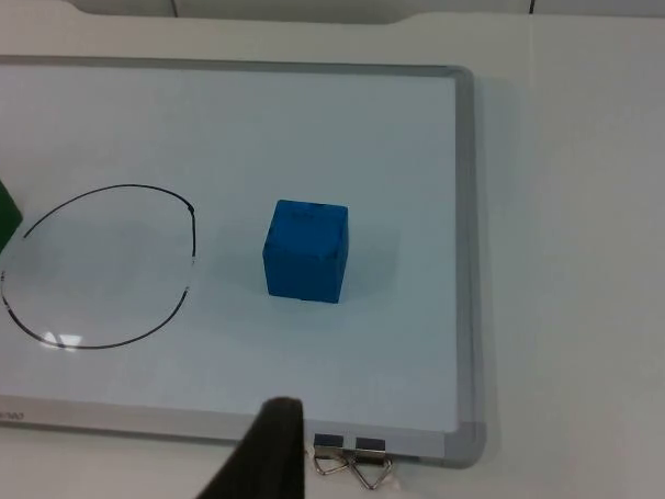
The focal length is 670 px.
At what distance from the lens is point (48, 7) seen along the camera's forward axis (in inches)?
30.01

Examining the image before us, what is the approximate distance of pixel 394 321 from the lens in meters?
0.450

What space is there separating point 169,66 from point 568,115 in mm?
379

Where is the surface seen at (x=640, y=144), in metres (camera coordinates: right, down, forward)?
(0.257, -0.088, 0.566)

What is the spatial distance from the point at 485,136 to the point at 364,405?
11.09 inches

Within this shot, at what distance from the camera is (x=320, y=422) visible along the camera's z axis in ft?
1.316

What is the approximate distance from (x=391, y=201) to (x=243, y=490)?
1.480ft

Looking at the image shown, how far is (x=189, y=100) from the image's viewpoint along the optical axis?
2.052ft

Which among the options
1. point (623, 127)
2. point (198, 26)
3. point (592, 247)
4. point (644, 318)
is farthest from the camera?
point (198, 26)

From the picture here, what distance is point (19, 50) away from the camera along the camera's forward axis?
0.705 meters

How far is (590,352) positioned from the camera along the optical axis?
17.09 inches

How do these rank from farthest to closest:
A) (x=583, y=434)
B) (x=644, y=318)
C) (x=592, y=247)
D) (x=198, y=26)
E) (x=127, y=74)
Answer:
(x=198, y=26)
(x=127, y=74)
(x=592, y=247)
(x=644, y=318)
(x=583, y=434)

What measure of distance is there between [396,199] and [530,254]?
0.362 feet

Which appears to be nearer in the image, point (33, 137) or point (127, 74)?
point (33, 137)

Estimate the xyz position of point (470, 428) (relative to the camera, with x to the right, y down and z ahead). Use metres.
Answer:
(0.082, 0.106, 0.396)

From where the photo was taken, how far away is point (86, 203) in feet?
1.773

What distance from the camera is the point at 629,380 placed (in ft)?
1.378

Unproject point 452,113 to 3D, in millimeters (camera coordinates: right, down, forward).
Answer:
(106, -120, 595)

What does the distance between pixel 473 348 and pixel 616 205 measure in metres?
0.181

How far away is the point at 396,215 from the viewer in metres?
0.516

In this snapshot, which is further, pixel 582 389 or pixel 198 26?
pixel 198 26

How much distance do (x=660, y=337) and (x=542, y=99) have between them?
0.260 m
